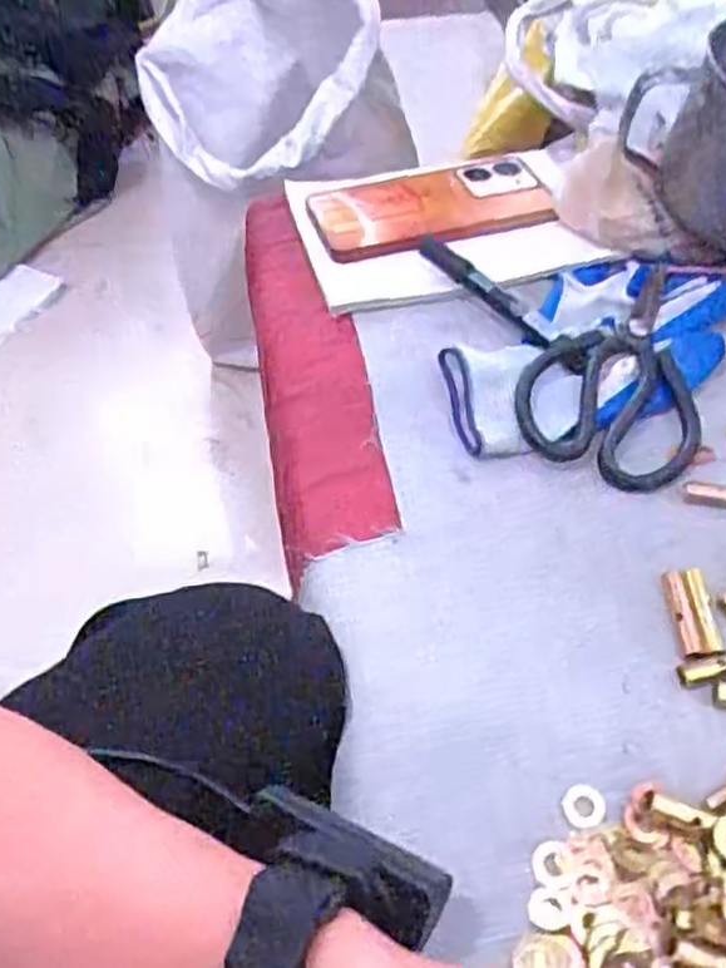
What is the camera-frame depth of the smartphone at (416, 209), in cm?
61.2
